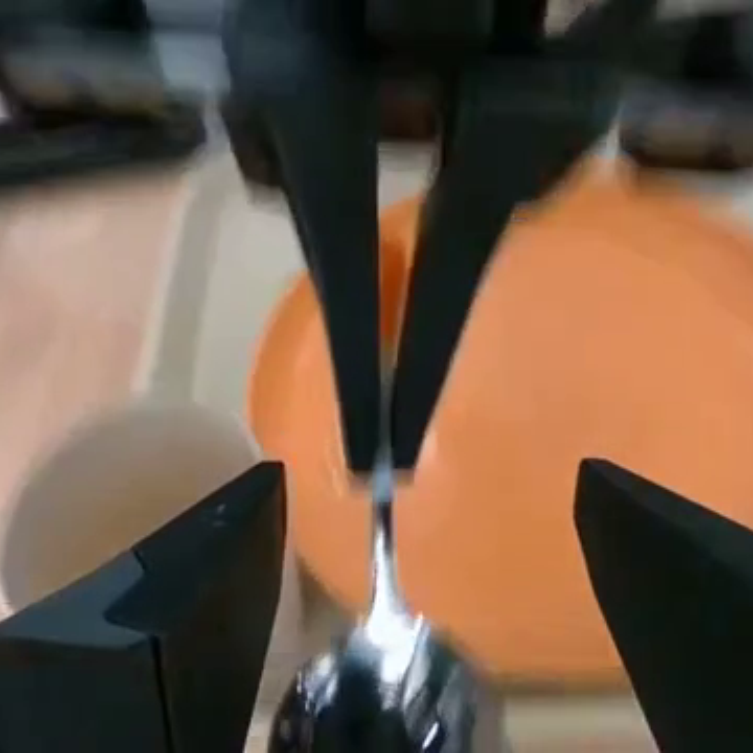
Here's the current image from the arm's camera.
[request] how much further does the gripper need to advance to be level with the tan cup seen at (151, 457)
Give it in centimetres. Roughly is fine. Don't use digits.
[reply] ten centimetres
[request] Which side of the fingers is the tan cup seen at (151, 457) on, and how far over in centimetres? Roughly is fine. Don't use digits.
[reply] left by eight centimetres
